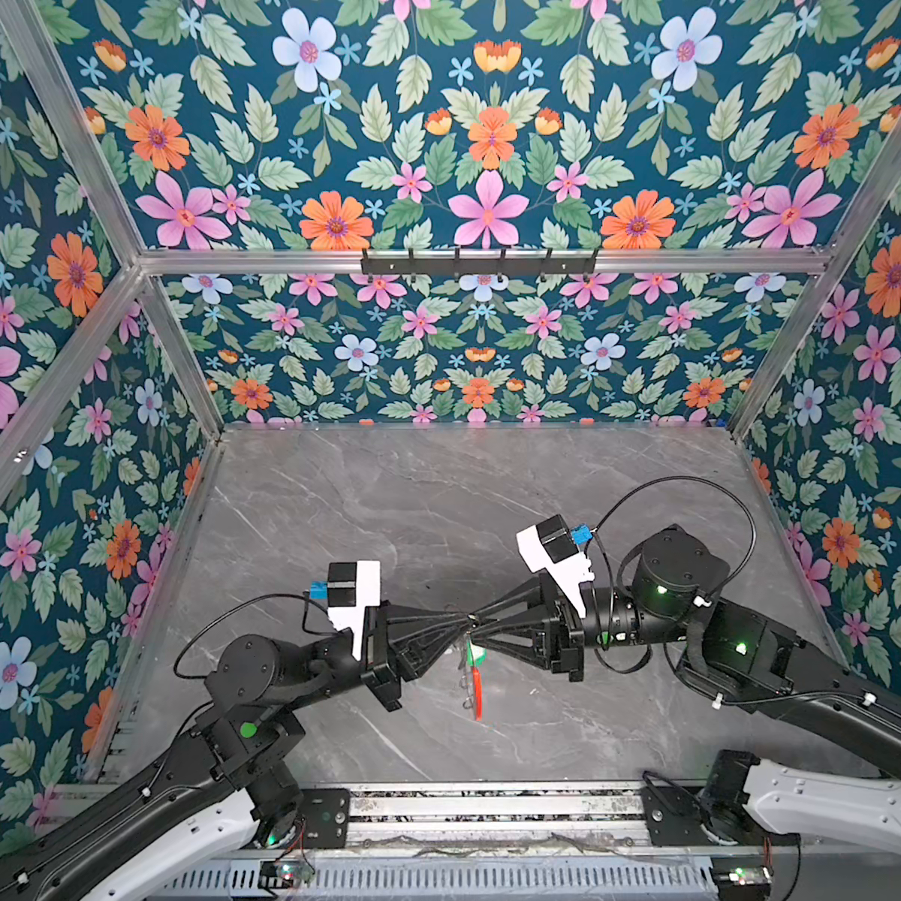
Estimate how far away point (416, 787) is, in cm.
78.2
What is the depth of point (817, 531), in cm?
102.8
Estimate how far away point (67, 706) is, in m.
0.817
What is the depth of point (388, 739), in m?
0.827
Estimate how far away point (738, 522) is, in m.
1.076
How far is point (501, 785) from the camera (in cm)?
78.6
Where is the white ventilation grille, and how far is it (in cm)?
(612, 878), 71.6 cm
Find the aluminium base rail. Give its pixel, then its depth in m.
(429, 820), 0.769 m
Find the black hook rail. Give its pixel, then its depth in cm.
(549, 266), 93.2 cm
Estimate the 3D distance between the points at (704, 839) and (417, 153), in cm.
104.8
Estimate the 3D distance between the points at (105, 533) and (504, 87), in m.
0.913
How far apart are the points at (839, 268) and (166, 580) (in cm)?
133.5
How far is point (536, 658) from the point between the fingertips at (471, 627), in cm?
6.9
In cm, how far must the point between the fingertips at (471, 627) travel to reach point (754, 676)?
24.9
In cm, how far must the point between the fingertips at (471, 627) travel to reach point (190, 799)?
29.1
